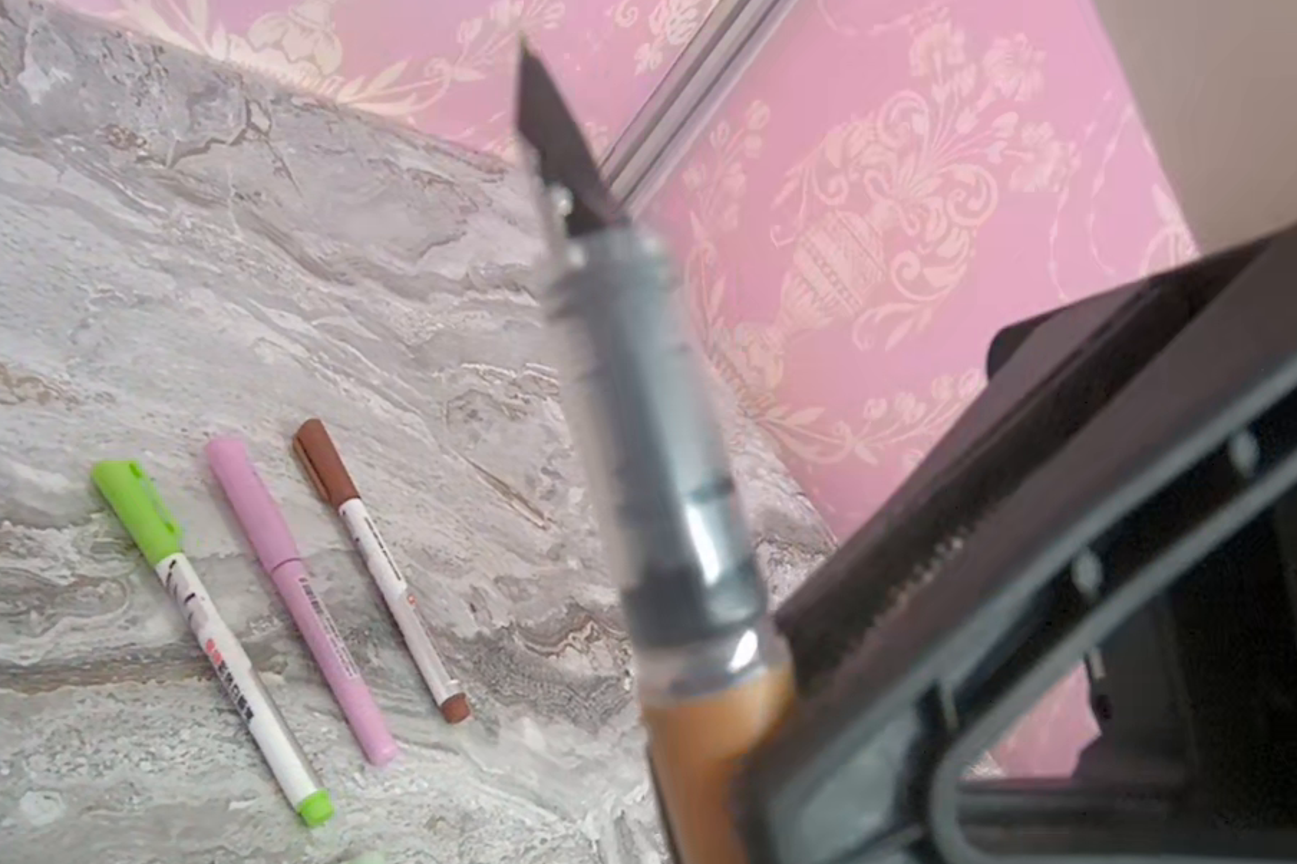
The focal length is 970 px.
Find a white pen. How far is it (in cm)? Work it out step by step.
Location: (131, 494)
Edge pixels: (110, 461), (328, 817)
Size in pixels = √((328 - 110)² + (817 - 461)²) = 417 px
Actual size ≈ 13.9 cm
Distance = focal length × actual size / size in pixels = 970 × 13.9 / 417 = 32.3 cm
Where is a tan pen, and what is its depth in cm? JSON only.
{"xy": [713, 681], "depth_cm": 6.9}
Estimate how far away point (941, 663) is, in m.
0.070
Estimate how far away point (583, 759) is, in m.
0.420
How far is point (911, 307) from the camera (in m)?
0.782
